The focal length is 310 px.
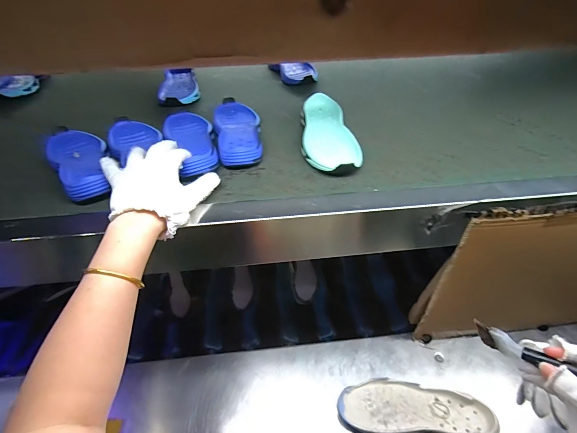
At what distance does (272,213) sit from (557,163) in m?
0.462

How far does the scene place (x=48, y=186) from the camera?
1.602ft

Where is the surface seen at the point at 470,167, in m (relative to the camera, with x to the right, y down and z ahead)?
(0.289, -0.077, 0.485)

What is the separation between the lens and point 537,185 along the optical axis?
444mm

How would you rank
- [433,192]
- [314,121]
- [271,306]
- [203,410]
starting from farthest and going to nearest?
[271,306]
[203,410]
[314,121]
[433,192]

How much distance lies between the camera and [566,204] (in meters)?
0.445

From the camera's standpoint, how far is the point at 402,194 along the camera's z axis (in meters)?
0.439

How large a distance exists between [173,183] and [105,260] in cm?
13.0

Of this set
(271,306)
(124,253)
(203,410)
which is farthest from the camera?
(271,306)

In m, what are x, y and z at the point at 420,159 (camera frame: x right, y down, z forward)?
(0.219, -0.094, 0.507)

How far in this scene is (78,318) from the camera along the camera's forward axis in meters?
0.280

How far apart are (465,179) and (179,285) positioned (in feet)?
2.322

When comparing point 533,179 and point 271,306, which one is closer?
point 533,179

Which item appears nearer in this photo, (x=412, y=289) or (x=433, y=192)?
(x=433, y=192)

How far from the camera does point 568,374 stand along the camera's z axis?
32.0 cm

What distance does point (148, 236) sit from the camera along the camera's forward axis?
1.123 ft

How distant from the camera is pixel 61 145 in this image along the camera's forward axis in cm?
50.3

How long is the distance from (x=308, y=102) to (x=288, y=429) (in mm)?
639

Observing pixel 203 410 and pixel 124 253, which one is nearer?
pixel 124 253

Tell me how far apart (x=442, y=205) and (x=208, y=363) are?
579 millimetres

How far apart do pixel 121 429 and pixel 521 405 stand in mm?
800

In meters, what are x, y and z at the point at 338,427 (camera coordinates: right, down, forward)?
(0.099, 0.421, 0.608)

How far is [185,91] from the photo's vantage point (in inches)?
26.11
